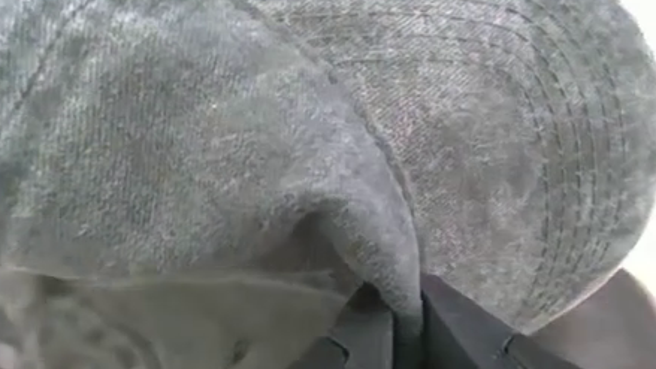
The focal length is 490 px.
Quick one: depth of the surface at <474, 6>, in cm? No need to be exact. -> Approx. 11 cm.
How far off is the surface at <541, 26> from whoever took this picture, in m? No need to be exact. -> Approx. 0.12 m.
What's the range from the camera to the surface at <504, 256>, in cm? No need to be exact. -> Approx. 13 cm.
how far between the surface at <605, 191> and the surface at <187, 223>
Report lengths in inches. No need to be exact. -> Approx. 4 in.
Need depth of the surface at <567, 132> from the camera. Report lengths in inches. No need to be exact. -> Approx. 5 in.
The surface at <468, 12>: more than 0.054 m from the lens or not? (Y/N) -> Y.
